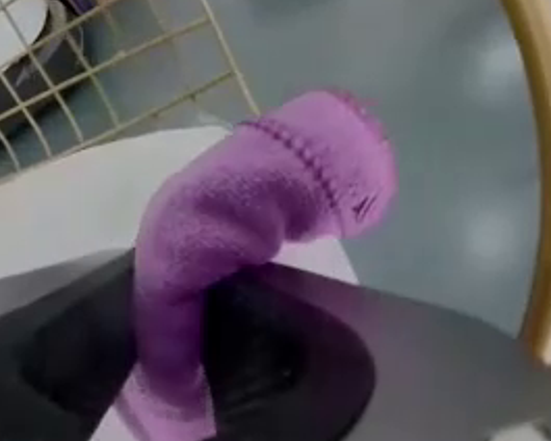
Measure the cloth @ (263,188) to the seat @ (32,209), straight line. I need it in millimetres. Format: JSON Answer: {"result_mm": 220}
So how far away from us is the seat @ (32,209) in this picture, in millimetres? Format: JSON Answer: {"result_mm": 205}
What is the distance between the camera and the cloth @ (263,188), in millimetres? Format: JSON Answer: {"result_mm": 85}
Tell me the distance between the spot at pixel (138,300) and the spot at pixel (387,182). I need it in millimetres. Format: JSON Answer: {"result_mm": 84}
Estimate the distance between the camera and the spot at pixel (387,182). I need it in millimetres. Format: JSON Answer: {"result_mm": 101}
